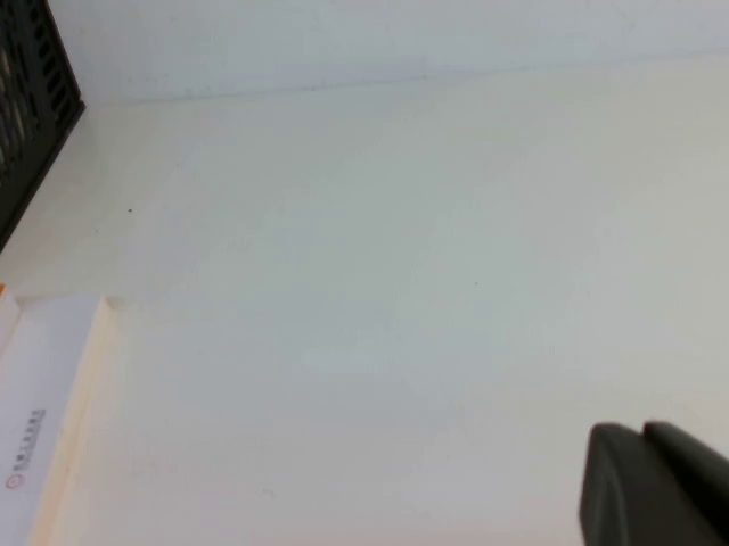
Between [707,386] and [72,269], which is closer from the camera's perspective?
[707,386]

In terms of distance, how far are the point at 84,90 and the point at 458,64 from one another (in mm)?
296

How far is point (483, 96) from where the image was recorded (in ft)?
1.743

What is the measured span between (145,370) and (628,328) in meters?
0.239

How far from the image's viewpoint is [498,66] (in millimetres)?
549

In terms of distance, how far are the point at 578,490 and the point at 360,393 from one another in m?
0.103

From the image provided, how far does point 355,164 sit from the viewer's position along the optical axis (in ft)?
1.547

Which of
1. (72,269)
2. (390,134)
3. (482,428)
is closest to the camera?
(482,428)

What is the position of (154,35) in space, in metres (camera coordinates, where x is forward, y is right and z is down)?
(0.525, -0.156, -0.190)

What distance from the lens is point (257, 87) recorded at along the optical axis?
555mm

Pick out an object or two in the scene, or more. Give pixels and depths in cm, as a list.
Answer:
- book stand (27, 102): 47.5 cm

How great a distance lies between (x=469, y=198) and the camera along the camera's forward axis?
0.434 metres

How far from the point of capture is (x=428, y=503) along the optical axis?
0.279m

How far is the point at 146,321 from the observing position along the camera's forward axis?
367mm

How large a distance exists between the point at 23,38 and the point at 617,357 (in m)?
0.431

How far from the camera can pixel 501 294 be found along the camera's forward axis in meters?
0.367

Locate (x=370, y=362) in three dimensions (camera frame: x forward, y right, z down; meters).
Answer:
(0.336, 0.004, 0.036)

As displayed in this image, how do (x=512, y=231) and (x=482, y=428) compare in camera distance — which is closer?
(x=482, y=428)
